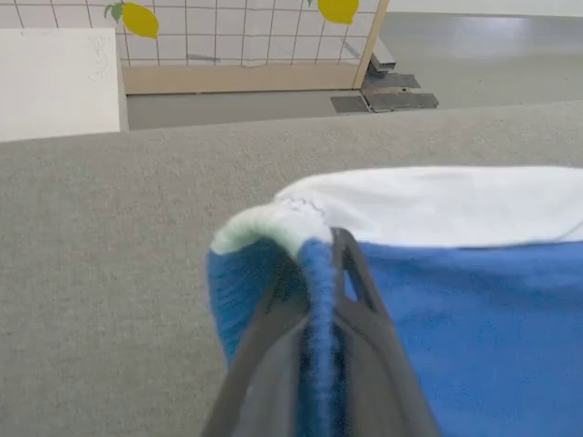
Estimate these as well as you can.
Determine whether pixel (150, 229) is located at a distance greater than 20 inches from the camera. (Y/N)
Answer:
N
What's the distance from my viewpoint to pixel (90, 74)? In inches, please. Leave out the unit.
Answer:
26.6
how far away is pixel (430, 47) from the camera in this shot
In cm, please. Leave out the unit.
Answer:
114.5
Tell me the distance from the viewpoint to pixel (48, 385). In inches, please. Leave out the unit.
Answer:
8.6
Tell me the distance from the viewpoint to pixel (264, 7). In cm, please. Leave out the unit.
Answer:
77.8
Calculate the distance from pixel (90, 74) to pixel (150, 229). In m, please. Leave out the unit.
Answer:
0.498
